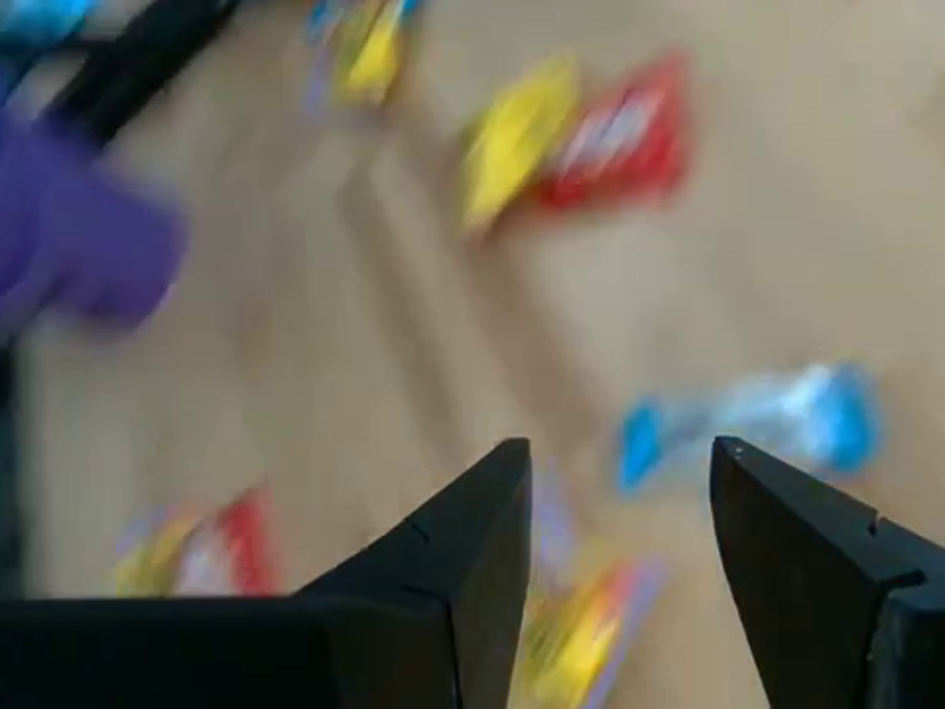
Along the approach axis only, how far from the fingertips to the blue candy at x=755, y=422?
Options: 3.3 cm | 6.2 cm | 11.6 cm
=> 11.6 cm
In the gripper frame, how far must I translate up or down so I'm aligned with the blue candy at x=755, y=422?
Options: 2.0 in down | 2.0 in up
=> 2.0 in down
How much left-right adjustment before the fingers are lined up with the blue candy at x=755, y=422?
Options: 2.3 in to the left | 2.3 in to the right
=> 2.3 in to the right
